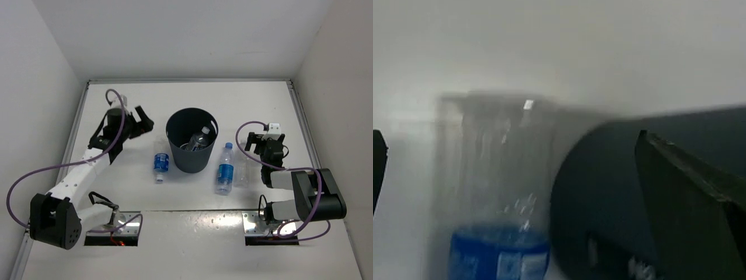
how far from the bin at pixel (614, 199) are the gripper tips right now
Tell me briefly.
Estimated at 15 cm.
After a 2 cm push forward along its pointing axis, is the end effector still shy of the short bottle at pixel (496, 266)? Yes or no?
no
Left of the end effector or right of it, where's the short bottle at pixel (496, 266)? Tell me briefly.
Easy: left.
